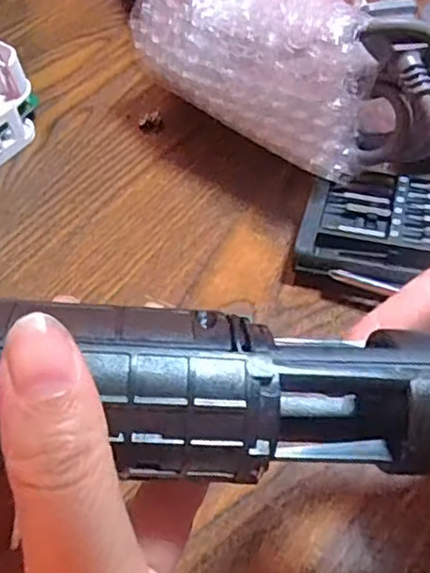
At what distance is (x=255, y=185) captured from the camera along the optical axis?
0.32m

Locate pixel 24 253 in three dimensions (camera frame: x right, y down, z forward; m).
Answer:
(-0.093, -0.016, 0.307)

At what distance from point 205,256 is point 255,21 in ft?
0.36

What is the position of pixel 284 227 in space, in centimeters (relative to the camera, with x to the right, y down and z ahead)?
(3.3, -2.9, 30.3)

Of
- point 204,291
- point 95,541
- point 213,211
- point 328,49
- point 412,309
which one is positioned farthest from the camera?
point 213,211

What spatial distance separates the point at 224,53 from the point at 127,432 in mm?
213

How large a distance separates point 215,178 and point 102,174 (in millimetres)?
63

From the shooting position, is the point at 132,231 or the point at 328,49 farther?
the point at 132,231

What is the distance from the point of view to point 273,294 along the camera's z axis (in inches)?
11.06

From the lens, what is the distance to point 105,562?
106 mm

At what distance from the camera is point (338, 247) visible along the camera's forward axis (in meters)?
0.28

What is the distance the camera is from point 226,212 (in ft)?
1.02

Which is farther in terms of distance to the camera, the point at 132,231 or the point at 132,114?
the point at 132,114

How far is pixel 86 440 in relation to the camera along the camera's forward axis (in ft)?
0.37

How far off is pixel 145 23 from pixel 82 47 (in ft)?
0.37

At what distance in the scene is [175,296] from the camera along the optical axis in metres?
0.28

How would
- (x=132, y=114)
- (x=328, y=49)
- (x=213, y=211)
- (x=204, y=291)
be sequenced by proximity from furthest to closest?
(x=132, y=114) → (x=213, y=211) → (x=204, y=291) → (x=328, y=49)

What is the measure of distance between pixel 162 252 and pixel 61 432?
19.4 centimetres

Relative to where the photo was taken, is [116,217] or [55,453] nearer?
[55,453]

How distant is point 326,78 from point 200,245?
0.10m

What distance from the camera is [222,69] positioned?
0.957ft

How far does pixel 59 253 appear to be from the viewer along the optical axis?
305mm

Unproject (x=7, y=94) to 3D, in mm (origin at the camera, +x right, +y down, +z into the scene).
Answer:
(-119, -110, 347)
